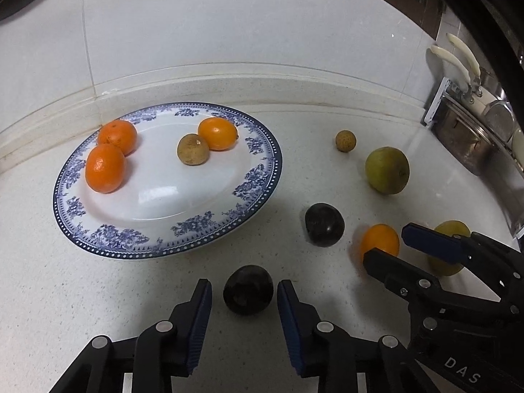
How far off is the dark plum seen at column 247, row 294 from whoever took this picture? Roughly 0.105 m.
Give me the width of the dark plum seen at column 247, row 294, please. Roughly 0.027 m.
Estimate the distance from the camera to the blue-patterned white plate. Roughly 0.155 m.
